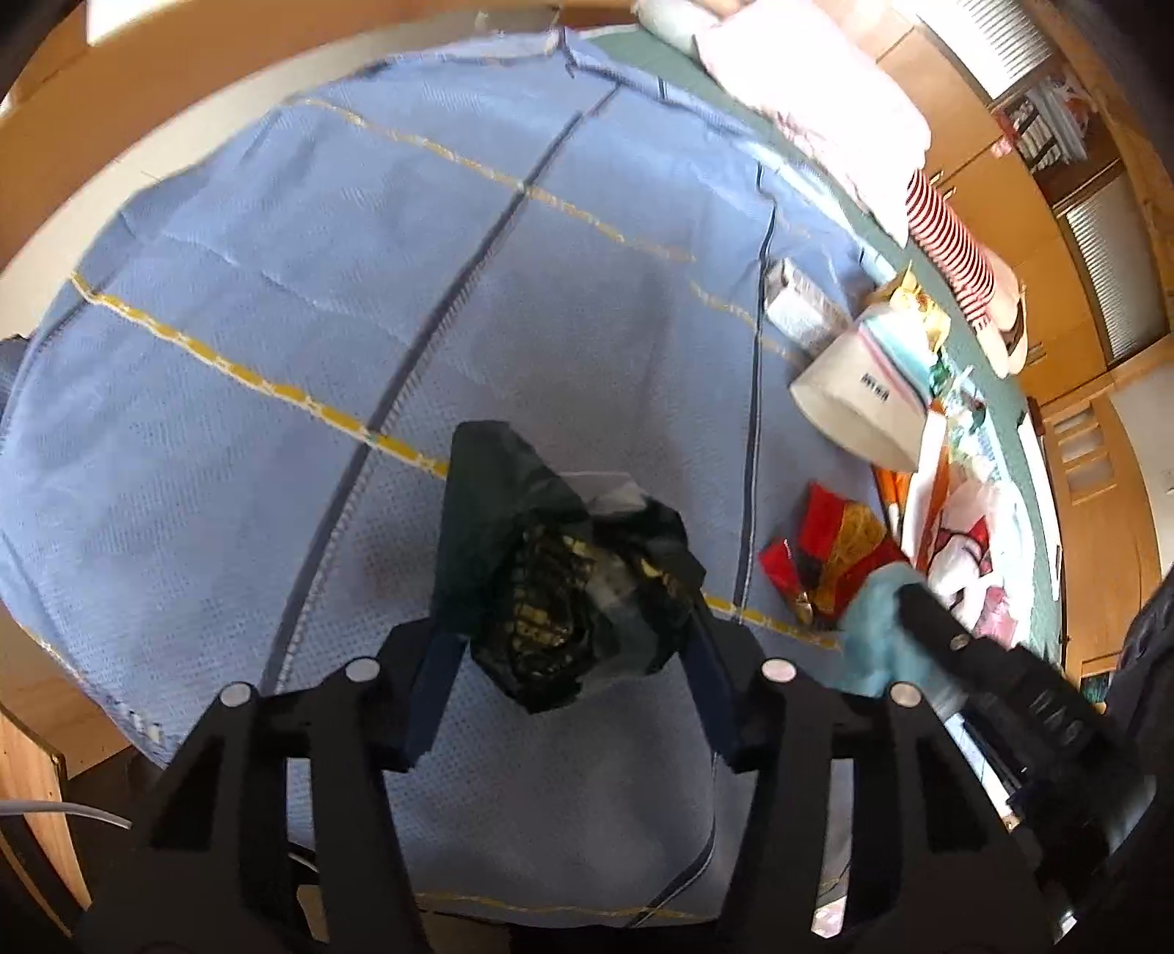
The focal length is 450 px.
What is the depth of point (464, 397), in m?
0.152
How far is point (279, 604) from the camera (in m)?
0.107
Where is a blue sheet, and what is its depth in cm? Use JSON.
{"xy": [519, 230], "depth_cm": 18.8}
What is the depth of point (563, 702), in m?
0.100
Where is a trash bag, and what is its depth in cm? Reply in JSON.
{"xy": [569, 581], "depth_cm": 9.6}
